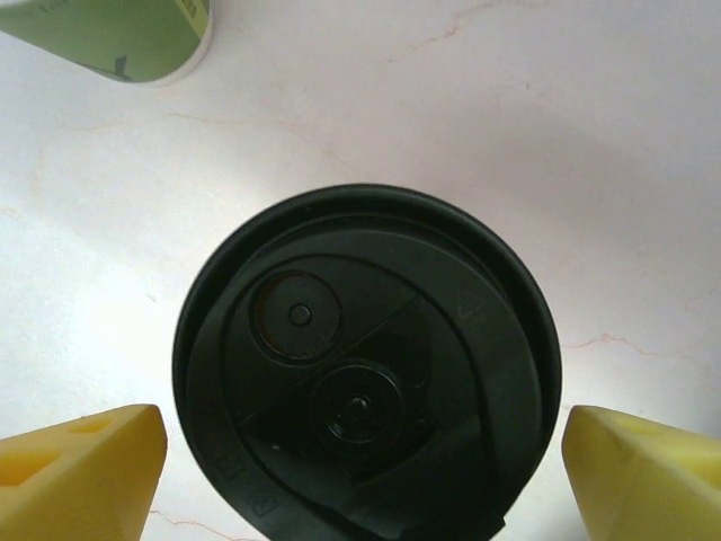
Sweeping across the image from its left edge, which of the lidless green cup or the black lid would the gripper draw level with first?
the lidless green cup
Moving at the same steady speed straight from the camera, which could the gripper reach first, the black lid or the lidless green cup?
the black lid
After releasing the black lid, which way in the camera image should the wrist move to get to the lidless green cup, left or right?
left
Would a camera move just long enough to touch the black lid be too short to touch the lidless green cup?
yes
